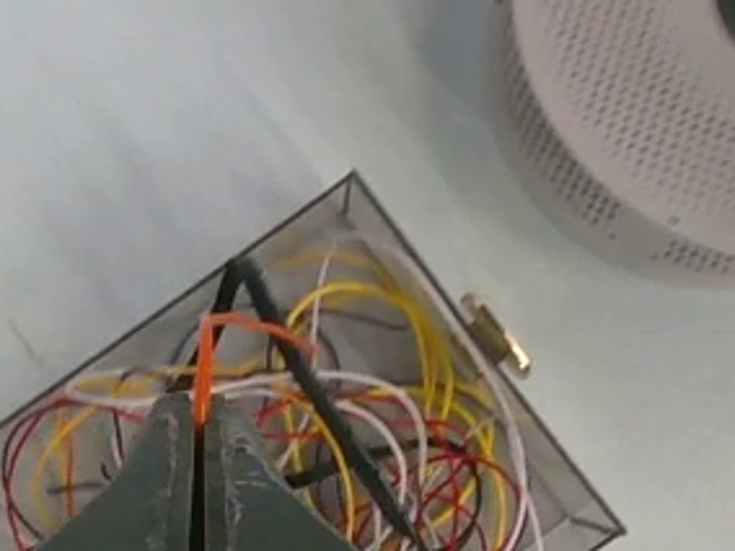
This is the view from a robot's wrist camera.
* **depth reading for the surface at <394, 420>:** 40.9cm
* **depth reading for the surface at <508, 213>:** 44.4cm
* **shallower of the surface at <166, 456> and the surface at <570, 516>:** The surface at <166, 456>
